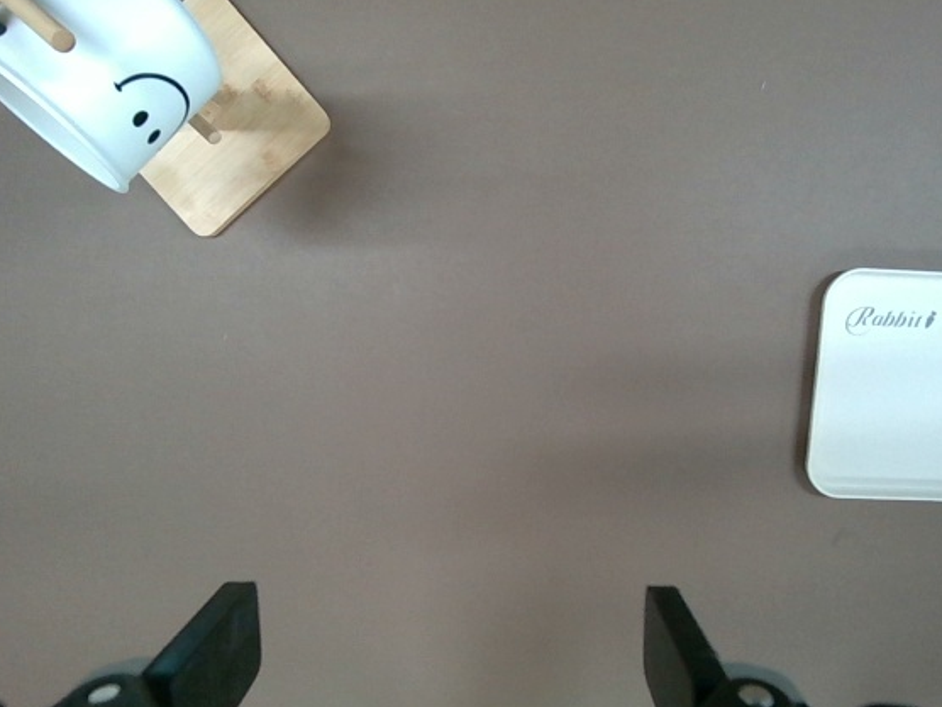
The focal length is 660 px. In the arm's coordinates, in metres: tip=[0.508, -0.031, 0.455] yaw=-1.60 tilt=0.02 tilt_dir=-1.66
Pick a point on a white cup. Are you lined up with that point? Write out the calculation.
White cup: pixel (105, 100)
Spot straight below the gripper: (472, 394)
Offset right in the picture: about -0.169 m
Offset up in the picture: about 0.182 m
Picture right, in the arm's axes = (cos(yaw), sin(yaw)) = (cos(-1.60), sin(-1.60)) = (-0.029, -1.000)
Picture up, in the arm's axes = (-sin(yaw), cos(yaw)) = (1.000, -0.029)
Move = offset right * picture right + offset up * picture up = -0.169 * (-0.029, -1.000) + 0.182 * (1.000, -0.029) = (0.187, 0.164) m
Target = tip + move = (0.508, -0.031) + (0.187, 0.164) = (0.695, 0.133) m
Distance to move = sqrt(0.187^2 + 0.164^2) = 0.249 m
Lined up (within 0.02 m)? 0.249 >= 0.02, so no
